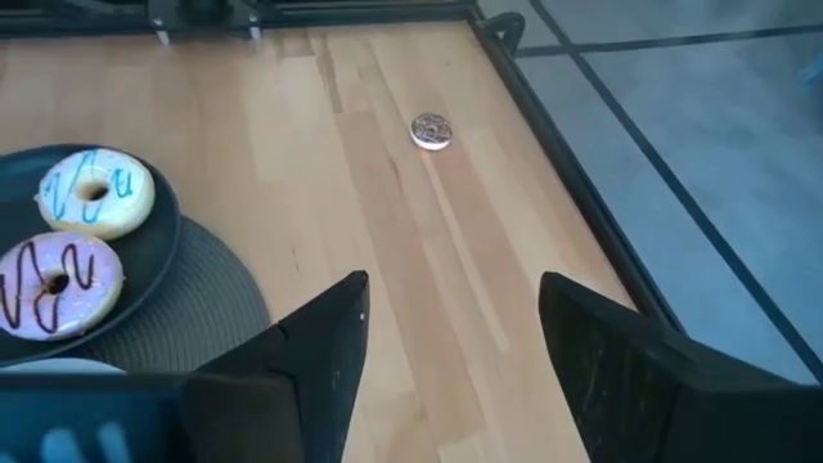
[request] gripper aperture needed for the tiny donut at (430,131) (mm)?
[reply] 52 millimeters
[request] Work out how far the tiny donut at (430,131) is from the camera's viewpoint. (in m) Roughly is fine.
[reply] 0.49 meters
